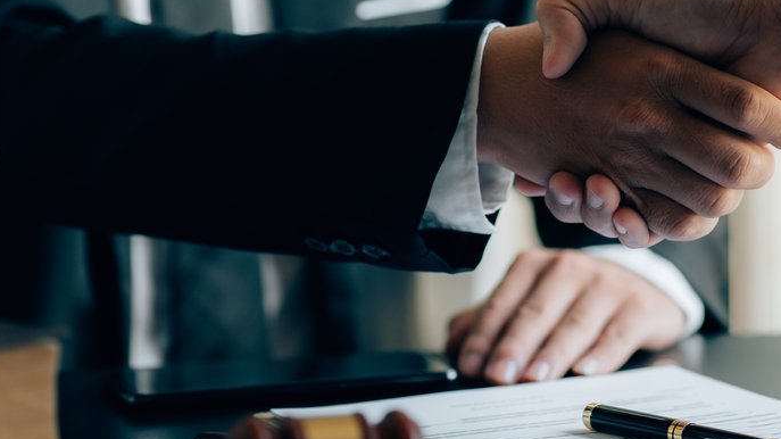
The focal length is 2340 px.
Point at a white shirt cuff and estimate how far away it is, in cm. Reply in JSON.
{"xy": [466, 171], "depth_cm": 130.4}
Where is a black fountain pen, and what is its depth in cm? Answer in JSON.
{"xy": [700, 437], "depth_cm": 104.5}
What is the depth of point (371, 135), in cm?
125.9
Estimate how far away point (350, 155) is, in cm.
126.1
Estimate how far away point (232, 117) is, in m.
1.291
